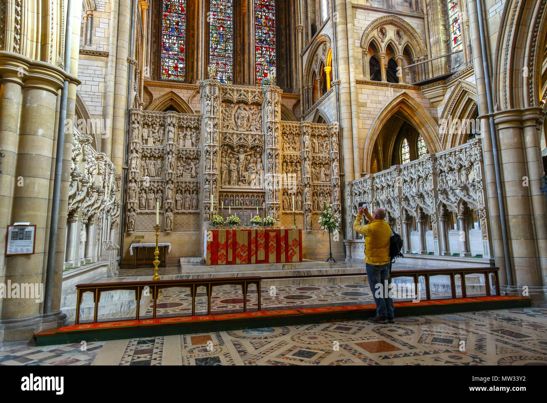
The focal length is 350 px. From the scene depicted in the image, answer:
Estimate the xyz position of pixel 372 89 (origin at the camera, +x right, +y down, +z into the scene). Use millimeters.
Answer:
(4602, -5189, 16062)

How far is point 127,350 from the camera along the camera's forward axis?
3.95 meters

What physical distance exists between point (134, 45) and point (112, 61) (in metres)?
2.62

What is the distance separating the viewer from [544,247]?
6.73 metres

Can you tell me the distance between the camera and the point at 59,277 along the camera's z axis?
16.5 feet

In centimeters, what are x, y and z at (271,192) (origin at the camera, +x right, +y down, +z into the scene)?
(-8, -39, 1495)

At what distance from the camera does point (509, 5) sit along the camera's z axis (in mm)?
7188

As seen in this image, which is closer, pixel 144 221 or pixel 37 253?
pixel 37 253

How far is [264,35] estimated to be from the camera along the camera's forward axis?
76.2 feet

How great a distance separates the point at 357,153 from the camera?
15.5 meters

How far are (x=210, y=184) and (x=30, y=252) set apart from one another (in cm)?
972

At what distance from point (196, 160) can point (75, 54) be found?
30.0ft

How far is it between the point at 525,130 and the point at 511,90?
0.92m

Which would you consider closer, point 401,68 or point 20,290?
point 20,290

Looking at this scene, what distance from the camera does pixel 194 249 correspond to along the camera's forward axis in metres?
14.1

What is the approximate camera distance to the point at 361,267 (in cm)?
1076

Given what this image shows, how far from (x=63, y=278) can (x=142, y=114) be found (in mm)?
9858

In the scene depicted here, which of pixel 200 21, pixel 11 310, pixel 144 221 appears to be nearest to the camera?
pixel 11 310

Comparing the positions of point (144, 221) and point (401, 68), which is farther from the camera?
point (401, 68)

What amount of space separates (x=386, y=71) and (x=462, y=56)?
490cm

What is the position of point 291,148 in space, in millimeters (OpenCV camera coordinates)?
(817, -2433, 15805)

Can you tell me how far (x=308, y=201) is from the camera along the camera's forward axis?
15375 mm

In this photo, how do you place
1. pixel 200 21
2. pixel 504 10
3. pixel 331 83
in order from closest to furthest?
pixel 504 10, pixel 331 83, pixel 200 21
